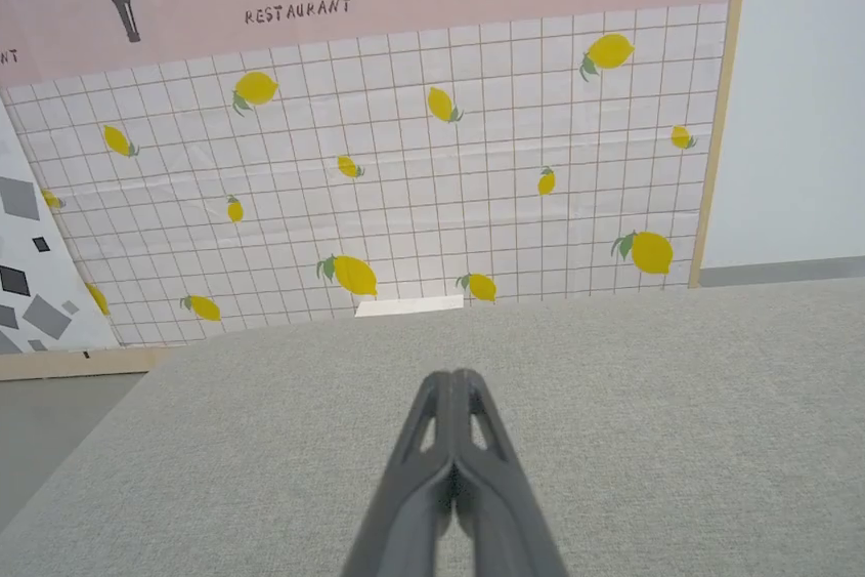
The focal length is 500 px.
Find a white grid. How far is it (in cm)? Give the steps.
Pixel: (441, 216)
Edge pixels: (57, 214), (711, 140)
Apparent size = √((711 - 57)² + (214 - 140)²) = 658 px
Actual size ≈ 124.4 cm
Distance from the camera = focal length · actual size / apparent size = 500 · 124.4 / 658 = 94.5 cm
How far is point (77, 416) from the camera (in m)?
1.084
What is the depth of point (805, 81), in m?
0.960
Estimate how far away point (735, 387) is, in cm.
34.1
